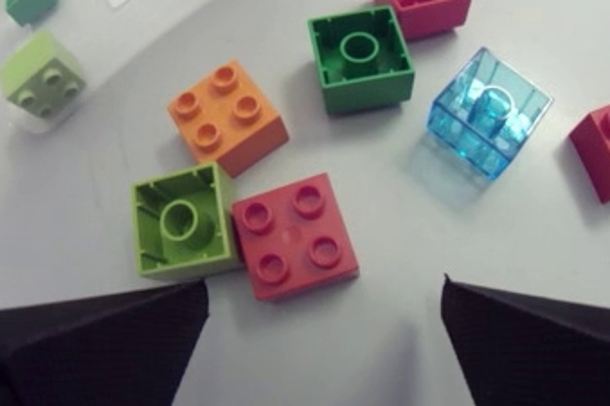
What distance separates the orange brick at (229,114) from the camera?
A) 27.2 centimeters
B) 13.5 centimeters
B) 13.5 centimeters
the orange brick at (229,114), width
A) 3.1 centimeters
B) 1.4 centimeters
A) 3.1 centimeters
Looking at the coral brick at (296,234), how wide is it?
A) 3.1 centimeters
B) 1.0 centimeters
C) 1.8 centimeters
A) 3.1 centimeters
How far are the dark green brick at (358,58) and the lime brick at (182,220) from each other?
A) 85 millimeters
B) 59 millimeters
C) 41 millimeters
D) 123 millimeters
A) 85 millimeters
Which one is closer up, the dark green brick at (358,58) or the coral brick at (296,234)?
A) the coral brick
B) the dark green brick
A) the coral brick
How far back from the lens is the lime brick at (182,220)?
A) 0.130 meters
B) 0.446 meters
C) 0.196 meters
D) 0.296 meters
A) 0.130 meters
